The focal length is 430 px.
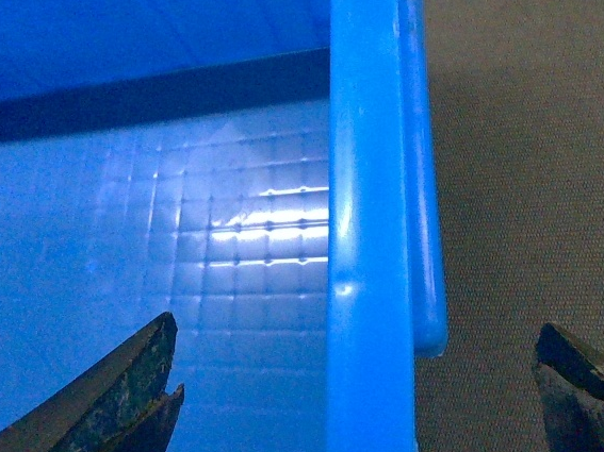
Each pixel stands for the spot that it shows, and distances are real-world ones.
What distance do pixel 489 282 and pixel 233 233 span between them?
0.148 m

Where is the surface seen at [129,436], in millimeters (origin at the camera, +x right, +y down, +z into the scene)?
(-31, 38, 77)

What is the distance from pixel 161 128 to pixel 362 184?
0.840 feet

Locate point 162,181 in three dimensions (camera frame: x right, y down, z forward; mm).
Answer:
(-94, -30, 290)

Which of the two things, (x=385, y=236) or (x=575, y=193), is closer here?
(x=385, y=236)

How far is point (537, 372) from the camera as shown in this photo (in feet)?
0.312

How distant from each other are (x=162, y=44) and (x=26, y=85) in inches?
5.16

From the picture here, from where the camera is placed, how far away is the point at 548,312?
0.209m

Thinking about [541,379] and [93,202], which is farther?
[93,202]

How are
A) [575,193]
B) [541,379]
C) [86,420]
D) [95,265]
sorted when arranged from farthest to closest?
[95,265], [575,193], [541,379], [86,420]

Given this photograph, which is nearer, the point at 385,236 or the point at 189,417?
the point at 385,236

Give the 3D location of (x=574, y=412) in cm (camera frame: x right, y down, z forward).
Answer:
(5.3, 3.7, 8.2)

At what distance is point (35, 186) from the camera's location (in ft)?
1.045

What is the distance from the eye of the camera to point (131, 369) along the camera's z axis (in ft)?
0.261

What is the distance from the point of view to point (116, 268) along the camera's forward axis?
27.9 cm

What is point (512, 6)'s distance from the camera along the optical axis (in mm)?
274

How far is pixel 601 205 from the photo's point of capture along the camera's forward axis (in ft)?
0.719

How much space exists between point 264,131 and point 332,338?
223 mm

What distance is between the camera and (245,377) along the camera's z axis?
234 millimetres

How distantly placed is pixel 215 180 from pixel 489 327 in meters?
0.183

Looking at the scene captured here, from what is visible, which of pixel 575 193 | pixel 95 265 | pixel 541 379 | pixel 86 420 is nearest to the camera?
pixel 86 420

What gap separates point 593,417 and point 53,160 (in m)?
0.353

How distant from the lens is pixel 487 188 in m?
0.237
